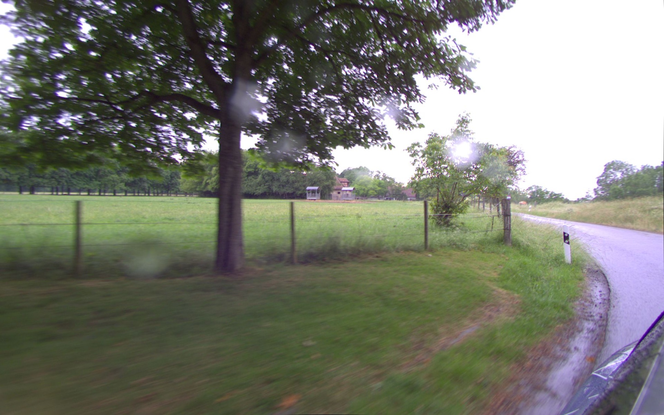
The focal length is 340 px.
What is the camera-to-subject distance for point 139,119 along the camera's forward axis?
8.44 m

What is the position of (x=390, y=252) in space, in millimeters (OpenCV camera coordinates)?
(1531, 1152, 8331)

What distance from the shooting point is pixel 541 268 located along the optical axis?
7762 mm

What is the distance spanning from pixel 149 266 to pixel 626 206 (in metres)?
29.3

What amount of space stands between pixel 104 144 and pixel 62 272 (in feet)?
12.9

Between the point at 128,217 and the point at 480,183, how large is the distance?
1662cm

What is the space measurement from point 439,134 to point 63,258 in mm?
13884

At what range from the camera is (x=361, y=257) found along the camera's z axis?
8000 mm

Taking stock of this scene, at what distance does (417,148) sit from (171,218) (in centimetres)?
1288

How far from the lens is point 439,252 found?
8.36 metres

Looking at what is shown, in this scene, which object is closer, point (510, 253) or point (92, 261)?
point (92, 261)

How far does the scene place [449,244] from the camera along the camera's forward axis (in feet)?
29.4

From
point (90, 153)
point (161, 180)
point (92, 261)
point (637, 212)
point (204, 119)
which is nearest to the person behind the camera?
point (92, 261)

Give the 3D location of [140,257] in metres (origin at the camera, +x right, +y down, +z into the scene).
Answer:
(-3.84, 1.07, 7.05)

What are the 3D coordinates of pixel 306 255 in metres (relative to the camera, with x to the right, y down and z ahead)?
(-0.49, 1.16, 7.93)

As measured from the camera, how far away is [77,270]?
629 centimetres

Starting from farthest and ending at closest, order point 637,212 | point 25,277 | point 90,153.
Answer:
1. point 637,212
2. point 90,153
3. point 25,277

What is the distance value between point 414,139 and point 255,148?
7221 mm

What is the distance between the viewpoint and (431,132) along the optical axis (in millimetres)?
14849

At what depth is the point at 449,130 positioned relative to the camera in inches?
486

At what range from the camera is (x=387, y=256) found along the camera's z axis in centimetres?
806

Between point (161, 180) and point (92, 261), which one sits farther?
point (161, 180)

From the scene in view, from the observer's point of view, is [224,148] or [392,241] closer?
[224,148]
